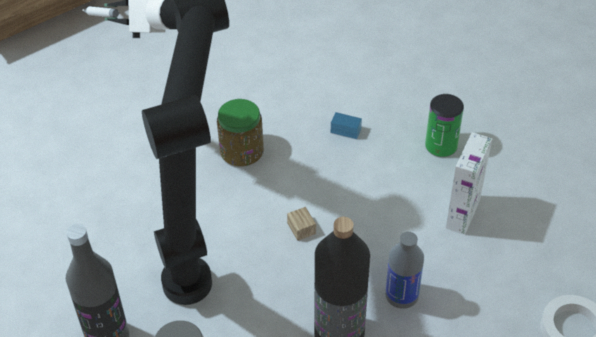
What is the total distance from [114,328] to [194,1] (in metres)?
0.57

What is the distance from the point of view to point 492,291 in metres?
1.77

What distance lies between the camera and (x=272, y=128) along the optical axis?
2.04 metres

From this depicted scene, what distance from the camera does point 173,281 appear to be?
1748 millimetres

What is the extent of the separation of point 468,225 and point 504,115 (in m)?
0.32

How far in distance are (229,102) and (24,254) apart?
486mm

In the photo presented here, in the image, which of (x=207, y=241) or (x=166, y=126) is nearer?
(x=166, y=126)

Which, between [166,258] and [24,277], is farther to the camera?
[24,277]

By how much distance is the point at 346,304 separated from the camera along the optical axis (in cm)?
156.8

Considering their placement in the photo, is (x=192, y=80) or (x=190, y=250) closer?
(x=192, y=80)

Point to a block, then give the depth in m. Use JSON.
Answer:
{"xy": [301, 223], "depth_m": 1.839}

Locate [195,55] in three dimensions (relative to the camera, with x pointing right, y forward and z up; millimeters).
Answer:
(-148, 1410, 162)

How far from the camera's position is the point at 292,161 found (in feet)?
6.51

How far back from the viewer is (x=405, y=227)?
1.87 metres

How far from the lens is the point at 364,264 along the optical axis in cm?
152.1

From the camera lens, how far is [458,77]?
214.0 centimetres

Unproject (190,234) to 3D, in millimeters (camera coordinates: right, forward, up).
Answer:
(-176, 1610, -109)

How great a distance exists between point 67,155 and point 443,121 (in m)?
0.76
